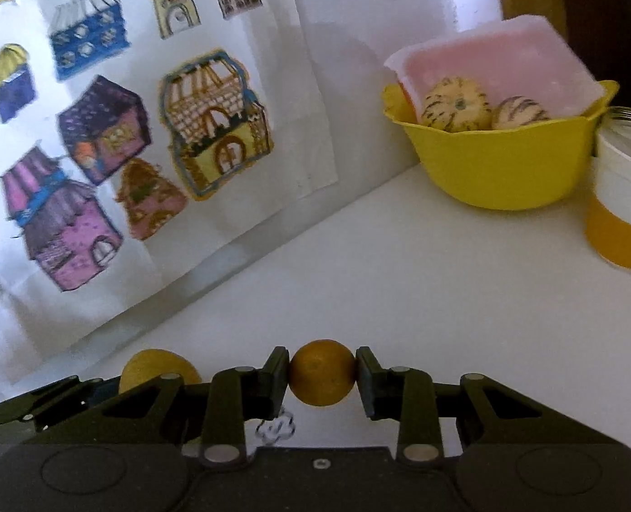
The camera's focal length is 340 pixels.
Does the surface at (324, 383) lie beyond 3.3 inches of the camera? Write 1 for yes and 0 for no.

1

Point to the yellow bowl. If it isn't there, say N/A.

(500, 166)

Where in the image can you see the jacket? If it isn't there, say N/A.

N/A

